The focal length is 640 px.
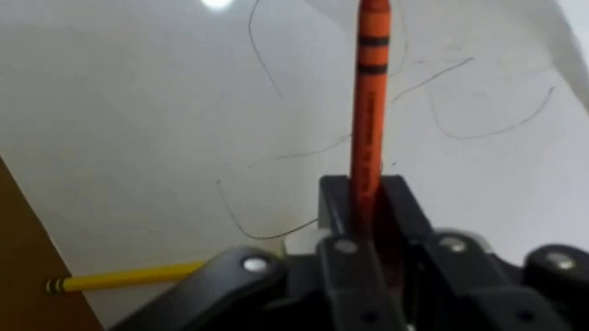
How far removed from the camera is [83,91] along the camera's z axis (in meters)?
0.263

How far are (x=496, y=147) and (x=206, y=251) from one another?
0.445 ft

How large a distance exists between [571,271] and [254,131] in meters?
0.152

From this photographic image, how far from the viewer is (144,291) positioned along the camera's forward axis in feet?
1.051

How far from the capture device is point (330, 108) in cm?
24.0

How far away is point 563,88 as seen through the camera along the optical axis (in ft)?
0.713

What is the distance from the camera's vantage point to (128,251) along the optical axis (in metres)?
0.308

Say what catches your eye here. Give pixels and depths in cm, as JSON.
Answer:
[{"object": "yellow pencil", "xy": [133, 276], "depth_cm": 31.1}, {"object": "orange-red crayon", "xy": [371, 99], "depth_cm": 15.0}, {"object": "paper", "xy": [81, 82], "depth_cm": 26.1}]

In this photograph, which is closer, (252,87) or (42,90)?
(252,87)

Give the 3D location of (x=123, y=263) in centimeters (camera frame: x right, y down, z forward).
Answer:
(-8.4, 4.8, 31.3)

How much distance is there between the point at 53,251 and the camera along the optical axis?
0.322m

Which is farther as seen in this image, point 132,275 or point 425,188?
point 132,275

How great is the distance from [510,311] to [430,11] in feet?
0.437

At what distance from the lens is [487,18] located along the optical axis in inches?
8.27

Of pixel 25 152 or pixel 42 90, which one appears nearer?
pixel 42 90

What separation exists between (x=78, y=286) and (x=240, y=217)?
0.105 m

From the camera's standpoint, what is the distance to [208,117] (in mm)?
255

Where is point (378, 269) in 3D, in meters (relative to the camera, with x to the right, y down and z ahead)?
(0.015, 0.019, 0.121)
